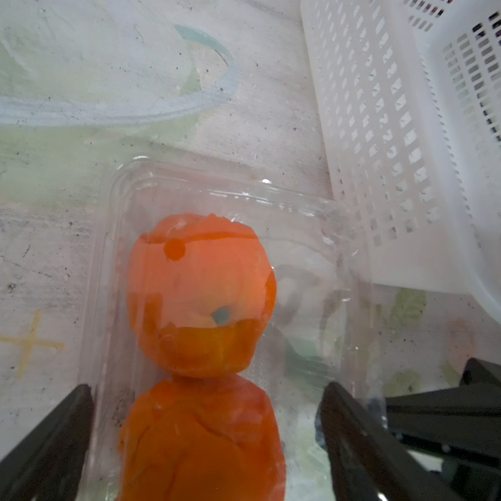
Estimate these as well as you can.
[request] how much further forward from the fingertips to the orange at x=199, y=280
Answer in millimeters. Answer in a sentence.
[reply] To be level with the orange at x=199, y=280, the gripper must still advance 42 mm.
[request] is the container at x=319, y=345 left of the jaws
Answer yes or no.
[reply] no
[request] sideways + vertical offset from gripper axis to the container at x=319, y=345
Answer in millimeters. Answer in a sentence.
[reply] To center the container at x=319, y=345 on the tool axis, the gripper moves 75 mm to the right and 62 mm down.
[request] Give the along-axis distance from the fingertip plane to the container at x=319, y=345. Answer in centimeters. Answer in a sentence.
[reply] To be level with the container at x=319, y=345, the gripper must still advance 8 cm.
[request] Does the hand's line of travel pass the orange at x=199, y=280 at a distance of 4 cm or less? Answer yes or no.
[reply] yes
